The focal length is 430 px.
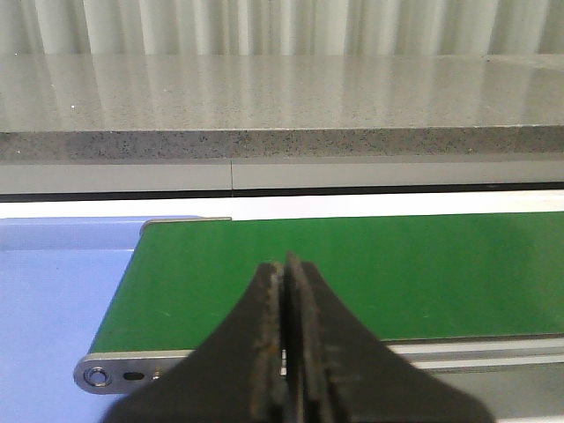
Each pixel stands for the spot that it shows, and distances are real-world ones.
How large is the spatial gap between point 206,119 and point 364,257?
1.070 feet

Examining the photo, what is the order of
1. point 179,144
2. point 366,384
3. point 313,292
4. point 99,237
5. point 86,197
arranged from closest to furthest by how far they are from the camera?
point 366,384, point 313,292, point 99,237, point 179,144, point 86,197

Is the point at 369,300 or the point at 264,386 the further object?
the point at 369,300

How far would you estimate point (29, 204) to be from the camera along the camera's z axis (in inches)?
22.26

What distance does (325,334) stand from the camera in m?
0.08

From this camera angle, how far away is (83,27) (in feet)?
3.44

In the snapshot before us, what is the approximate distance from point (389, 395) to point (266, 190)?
1.748ft

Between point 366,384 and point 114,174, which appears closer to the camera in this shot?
point 366,384

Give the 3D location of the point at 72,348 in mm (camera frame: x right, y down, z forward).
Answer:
(-163, 121, 338)

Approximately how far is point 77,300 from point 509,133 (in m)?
0.53

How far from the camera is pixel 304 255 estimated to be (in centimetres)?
33.7

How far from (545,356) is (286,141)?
14.20 inches

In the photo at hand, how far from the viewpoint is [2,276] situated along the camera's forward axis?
41.9cm

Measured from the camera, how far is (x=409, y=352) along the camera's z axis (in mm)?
253

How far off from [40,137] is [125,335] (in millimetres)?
365

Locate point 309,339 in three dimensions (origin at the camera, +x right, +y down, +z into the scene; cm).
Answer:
(0.5, 2.8, 8.1)

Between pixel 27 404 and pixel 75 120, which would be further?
pixel 75 120

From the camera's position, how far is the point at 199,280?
0.31 m

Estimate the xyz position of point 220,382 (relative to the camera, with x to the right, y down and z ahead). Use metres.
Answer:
(-0.009, 0.028, 0.063)

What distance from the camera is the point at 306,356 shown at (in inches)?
3.18

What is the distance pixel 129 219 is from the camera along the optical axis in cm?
46.1

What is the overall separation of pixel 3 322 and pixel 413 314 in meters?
0.33

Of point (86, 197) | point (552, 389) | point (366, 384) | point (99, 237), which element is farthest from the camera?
point (86, 197)
